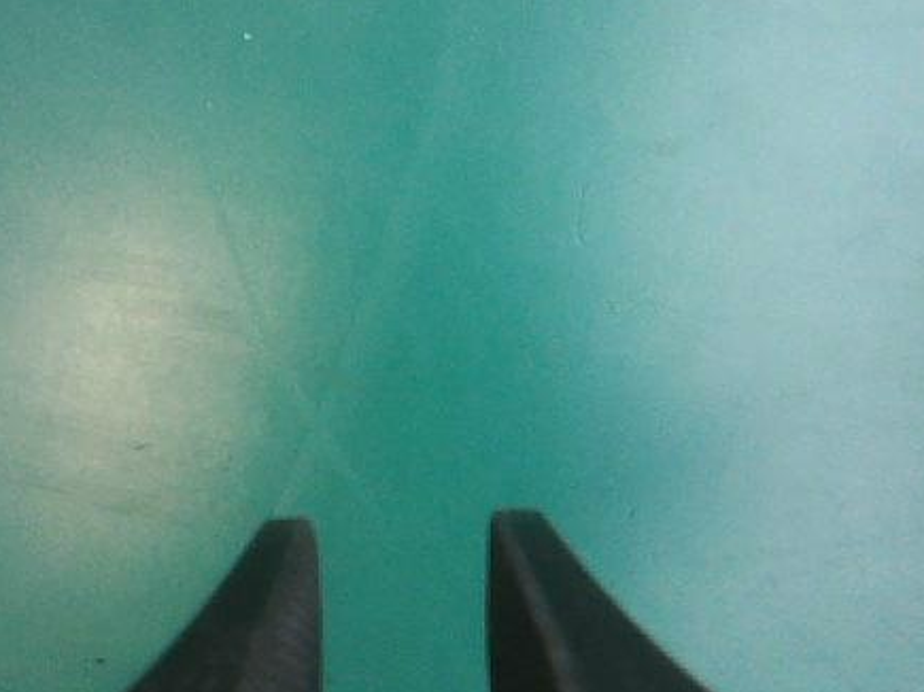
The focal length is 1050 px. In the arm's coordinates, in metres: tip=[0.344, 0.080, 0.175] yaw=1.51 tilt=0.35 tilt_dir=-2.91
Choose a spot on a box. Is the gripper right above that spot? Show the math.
Box: pixel (400, 531)
Going straight down, the gripper lands at: (449, 453)
Gap right in the picture ≈ -0.011 m
Gap up in the picture ≈ -0.017 m
Picture right, in the arm's axes = (cos(yaw), sin(yaw)) = (cos(1.51), sin(1.51)) = (0.061, 0.998)
Picture up, in the arm's axes = (-sin(yaw), cos(yaw)) = (-0.998, 0.061)
Move = gap right × picture right + gap up × picture up = -0.011 × (0.061, 0.998) + (-0.017) × (-0.998, 0.061) = (0.016, -0.012) m
New position = tip + move = (0.344, 0.080) + (0.016, -0.012) = (0.360, 0.068) m
Length of the move = √(0.016² + (-0.012)²) = 0.02000 m
Lined up (within 0.02 m)? 0.02000 ≥ 0.02, so no
